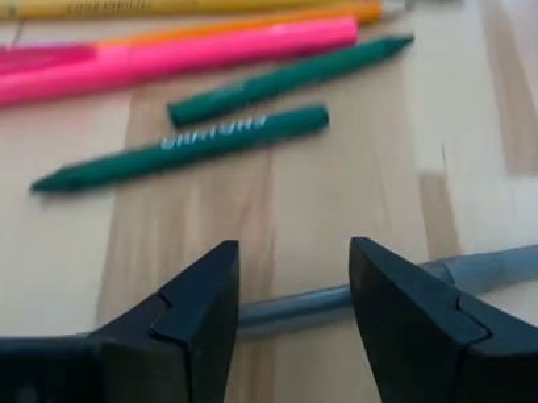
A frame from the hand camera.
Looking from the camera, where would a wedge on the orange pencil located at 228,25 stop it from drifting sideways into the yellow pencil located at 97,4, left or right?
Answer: Left
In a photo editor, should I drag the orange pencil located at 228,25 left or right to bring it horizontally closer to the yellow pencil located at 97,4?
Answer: Left
